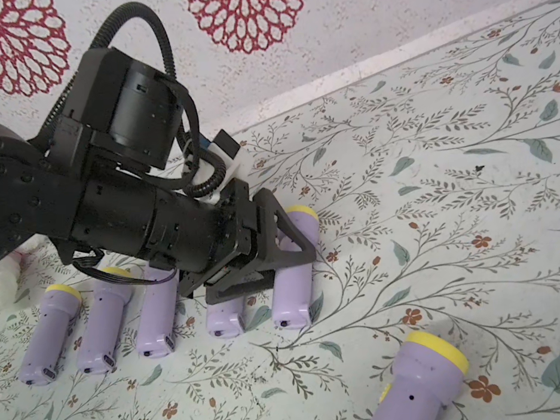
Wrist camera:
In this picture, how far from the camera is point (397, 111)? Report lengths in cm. about 53.7cm
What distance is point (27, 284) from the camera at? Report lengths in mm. about 645mm
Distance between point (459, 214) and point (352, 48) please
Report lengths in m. about 0.357m
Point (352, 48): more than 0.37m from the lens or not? yes
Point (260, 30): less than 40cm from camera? no
